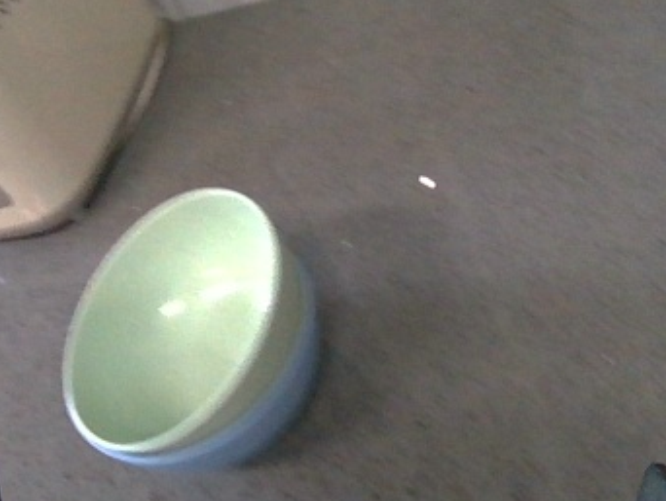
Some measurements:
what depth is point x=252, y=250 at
The depth is 39.5 cm.
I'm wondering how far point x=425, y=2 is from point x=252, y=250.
That's roughly 27.4 cm.
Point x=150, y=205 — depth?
Estimated at 54.3 cm.
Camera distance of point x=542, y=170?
Point x=542, y=170 sits about 43.7 cm away.
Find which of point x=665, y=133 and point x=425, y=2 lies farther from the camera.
Point x=425, y=2 is the farther one.
